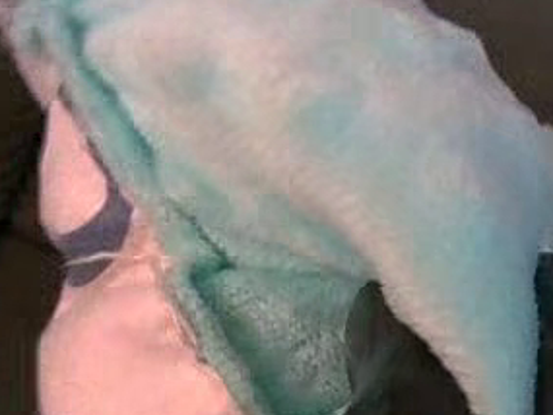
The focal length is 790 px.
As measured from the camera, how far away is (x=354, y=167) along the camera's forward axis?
85mm

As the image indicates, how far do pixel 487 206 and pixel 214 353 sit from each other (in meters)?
0.048

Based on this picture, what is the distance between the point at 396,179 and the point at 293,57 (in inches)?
1.02

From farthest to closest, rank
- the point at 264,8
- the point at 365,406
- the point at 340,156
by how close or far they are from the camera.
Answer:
the point at 264,8, the point at 340,156, the point at 365,406

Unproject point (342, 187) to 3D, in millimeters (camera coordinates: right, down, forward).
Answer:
(7, -2, 86)

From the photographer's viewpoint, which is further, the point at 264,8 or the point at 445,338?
the point at 264,8

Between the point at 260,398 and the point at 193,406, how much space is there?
1.2 cm

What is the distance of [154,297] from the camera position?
0.409 feet

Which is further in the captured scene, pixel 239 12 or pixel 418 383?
pixel 239 12

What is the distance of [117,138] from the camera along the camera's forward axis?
123 millimetres

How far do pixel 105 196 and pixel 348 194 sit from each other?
2.37 inches

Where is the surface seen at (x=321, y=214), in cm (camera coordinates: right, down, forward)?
(0.5, 0.1, 9.1)

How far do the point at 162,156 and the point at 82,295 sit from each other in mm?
37

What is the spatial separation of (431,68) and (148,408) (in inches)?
2.54

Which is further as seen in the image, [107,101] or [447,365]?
[107,101]

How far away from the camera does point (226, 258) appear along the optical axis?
0.377ft

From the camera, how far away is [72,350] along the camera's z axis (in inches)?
5.53

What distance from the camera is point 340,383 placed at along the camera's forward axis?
10.0 centimetres

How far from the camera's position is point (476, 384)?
66 millimetres

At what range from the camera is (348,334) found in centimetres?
8.8

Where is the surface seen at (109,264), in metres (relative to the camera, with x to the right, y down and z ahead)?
(-0.027, 0.010, 0.137)

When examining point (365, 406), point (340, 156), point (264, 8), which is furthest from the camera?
point (264, 8)

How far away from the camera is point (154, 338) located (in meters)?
0.123
